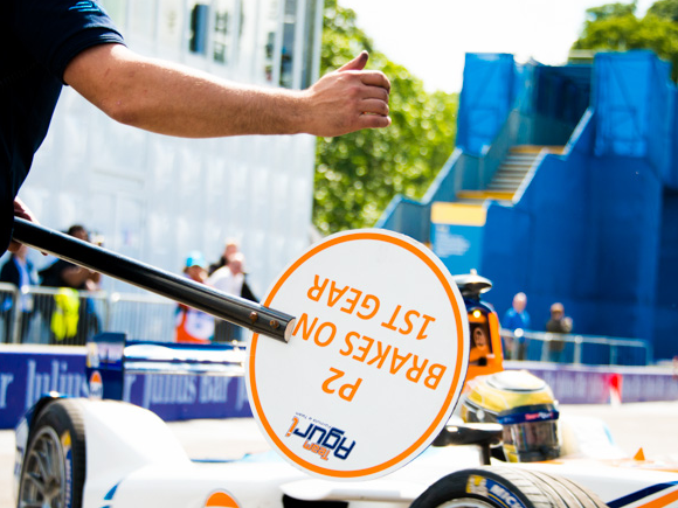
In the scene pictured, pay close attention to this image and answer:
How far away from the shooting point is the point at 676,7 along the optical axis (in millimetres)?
77892

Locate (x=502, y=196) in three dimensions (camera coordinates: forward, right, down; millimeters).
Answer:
(30645, 4295, -1508)

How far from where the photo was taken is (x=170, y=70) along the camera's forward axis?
6.53 feet

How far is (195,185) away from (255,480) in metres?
16.1

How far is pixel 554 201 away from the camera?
32.4 m

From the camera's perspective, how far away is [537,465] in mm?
3842

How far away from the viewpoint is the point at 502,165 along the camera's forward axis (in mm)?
31947

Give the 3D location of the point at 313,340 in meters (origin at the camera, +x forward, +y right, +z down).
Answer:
(2.85, -0.06, 0.21)

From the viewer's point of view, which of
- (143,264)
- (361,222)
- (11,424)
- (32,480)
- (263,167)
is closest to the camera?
(143,264)

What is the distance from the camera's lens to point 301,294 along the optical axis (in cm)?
291

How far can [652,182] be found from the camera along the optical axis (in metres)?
35.7

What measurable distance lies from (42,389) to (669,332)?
35748 mm

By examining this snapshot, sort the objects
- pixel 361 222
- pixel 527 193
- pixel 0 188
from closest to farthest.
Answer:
1. pixel 0 188
2. pixel 527 193
3. pixel 361 222

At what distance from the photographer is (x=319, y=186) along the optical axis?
40123 millimetres

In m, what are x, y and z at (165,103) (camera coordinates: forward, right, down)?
(1.97, -0.29, -0.25)

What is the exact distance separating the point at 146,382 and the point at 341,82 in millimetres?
10557

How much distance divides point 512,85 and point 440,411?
22878 mm

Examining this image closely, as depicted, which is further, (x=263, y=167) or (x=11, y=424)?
(x=263, y=167)

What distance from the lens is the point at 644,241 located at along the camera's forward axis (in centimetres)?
3520

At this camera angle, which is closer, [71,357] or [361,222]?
[71,357]

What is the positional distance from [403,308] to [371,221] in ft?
132

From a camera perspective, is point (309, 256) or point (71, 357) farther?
point (71, 357)

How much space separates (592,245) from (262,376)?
33284mm
